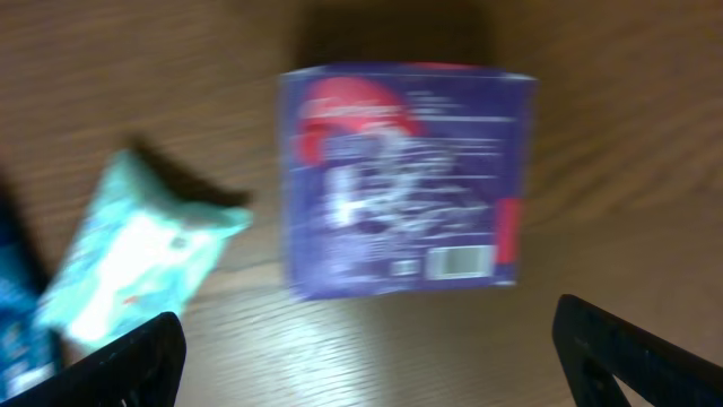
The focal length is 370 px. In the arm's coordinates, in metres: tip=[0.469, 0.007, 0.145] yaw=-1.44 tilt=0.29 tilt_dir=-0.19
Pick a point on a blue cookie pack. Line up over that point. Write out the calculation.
Blue cookie pack: pixel (404, 131)
Spot straight below the gripper: (341, 240)
Error right in the image ≈ 0.031 m
Error up in the image ≈ 0.055 m
Image right, in the arm's axes = (cos(yaw), sin(yaw)) = (cos(-1.44), sin(-1.44)) = (0.130, -0.991)
Image up, in the arm's axes = (-sin(yaw), cos(yaw)) = (0.991, 0.130)
Move = error right * image right + error up * image up = 0.031 * (0.130, -0.991) + 0.055 * (0.991, 0.130) = (0.059, -0.024) m
Target = tip + move = (0.469, 0.007) + (0.059, -0.024) = (0.528, -0.017) m
Length of the move = sqrt(0.059^2 + (-0.024)^2) = 0.064 m
Lined up before moving (within 0.02 m)? 0.064 >= 0.02, so no
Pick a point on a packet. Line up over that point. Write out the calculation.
Packet: pixel (151, 237)
Spot straight below the gripper: (341, 240)
Error right in the image ≈ -0.103 m
Error up in the image ≈ -0.003 m
Image right, in the arm's axes = (cos(yaw), sin(yaw)) = (cos(-1.44), sin(-1.44)) = (0.130, -0.991)
Image up, in the arm's axes = (-sin(yaw), cos(yaw)) = (0.991, 0.130)
Move = error right * image right + error up * image up = -0.103 * (0.130, -0.991) + (-0.003) * (0.991, 0.130) = (-0.016, 0.102) m
Target = tip + move = (0.469, 0.007) + (-0.016, 0.102) = (0.453, 0.109) m
Length of the move = sqrt((-0.016)^2 + 0.102^2) = 0.103 m
Lined up before moving (within 0.02 m)? 0.103 >= 0.02, so no
